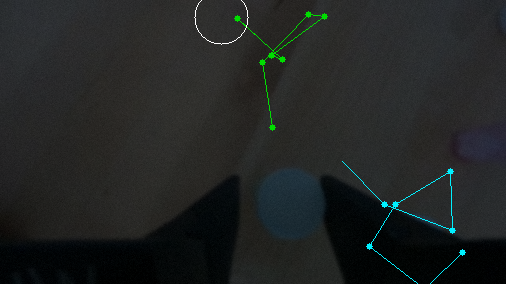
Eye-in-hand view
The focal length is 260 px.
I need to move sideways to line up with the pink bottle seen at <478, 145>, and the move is 13 cm right.
